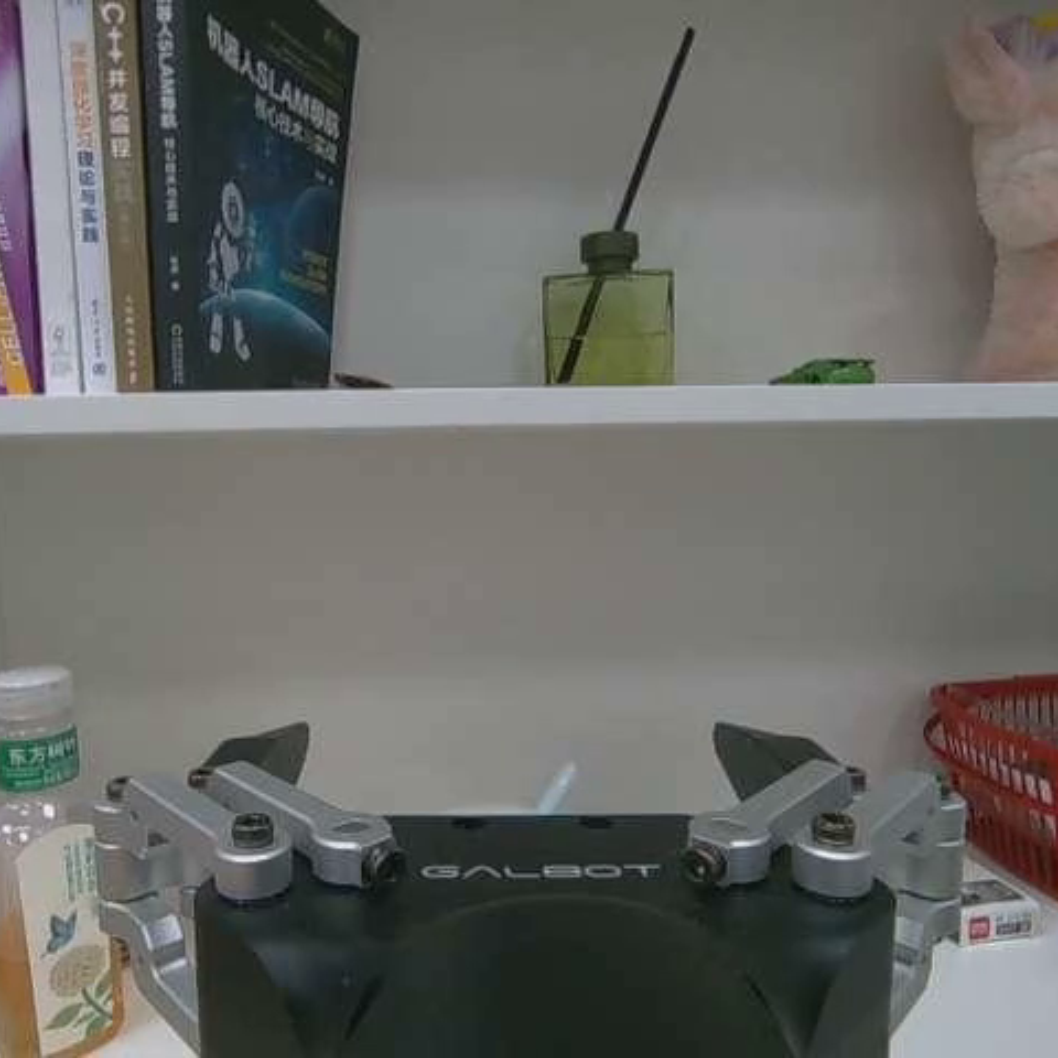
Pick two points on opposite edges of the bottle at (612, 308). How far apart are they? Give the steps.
Actual size ≈ 8.7 cm
Edge pixels: (545, 308), (673, 308)
Apparent size = 673 - 545 = 128 px
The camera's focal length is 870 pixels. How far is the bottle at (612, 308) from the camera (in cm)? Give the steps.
Depth = focal length * actual size / apparent size = 870 * 8.7 / 128 = 59.1 cm
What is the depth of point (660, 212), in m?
0.655
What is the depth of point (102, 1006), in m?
0.462
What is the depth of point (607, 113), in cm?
64.0
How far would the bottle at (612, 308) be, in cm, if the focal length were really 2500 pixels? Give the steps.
Depth = focal length * actual size / apparent size = 2500 * 8.7 / 128 = 169.9 cm
